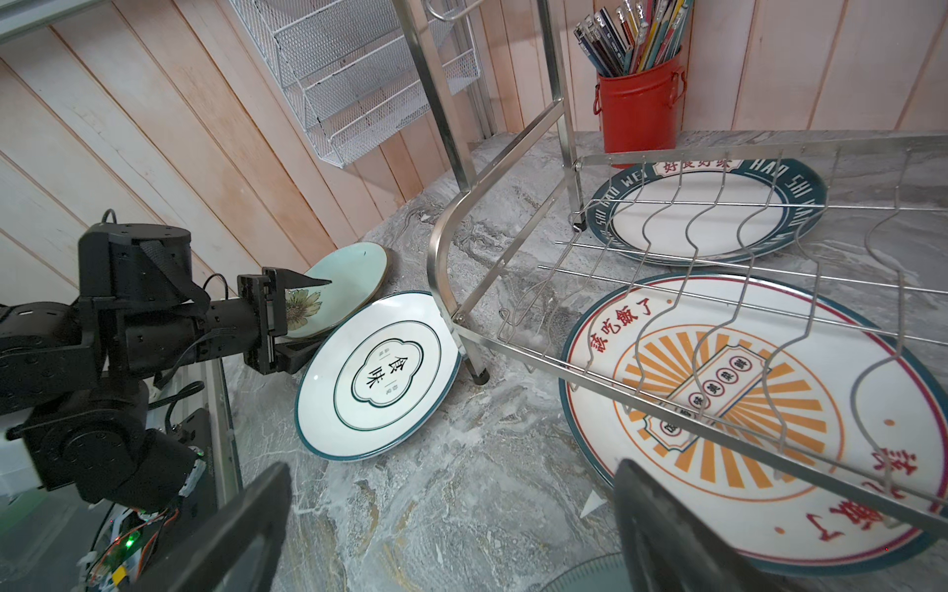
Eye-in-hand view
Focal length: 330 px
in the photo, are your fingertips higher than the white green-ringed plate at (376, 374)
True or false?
false
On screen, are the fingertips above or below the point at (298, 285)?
below
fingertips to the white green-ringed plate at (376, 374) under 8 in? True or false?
false
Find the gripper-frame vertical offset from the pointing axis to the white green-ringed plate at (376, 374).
6.2 in down
